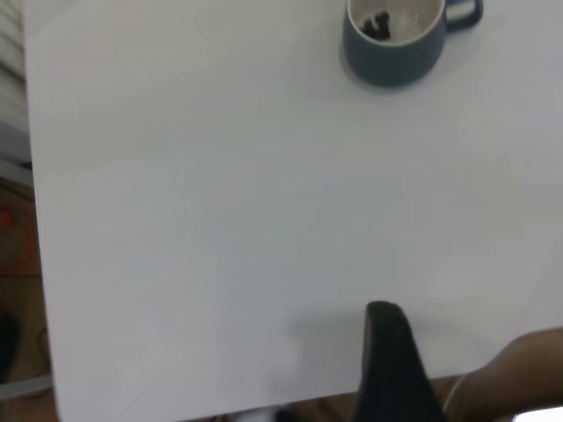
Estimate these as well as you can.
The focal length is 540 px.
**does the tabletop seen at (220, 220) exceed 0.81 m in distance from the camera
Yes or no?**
No

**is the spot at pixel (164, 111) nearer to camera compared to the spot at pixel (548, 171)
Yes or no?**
No

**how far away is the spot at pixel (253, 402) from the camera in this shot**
The distance from the camera to the spot at pixel (253, 402) is 0.496 m.

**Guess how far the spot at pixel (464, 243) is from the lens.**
Measured from the camera, the spot at pixel (464, 243) is 0.489 m away.

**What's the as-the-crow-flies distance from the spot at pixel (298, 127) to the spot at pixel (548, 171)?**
The Euclidean distance from the spot at pixel (298, 127) to the spot at pixel (548, 171) measures 0.233 m.

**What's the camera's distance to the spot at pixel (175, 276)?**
The image puts the spot at pixel (175, 276) at a depth of 0.530 m.

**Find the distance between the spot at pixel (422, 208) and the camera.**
The camera is separated from the spot at pixel (422, 208) by 0.501 m.

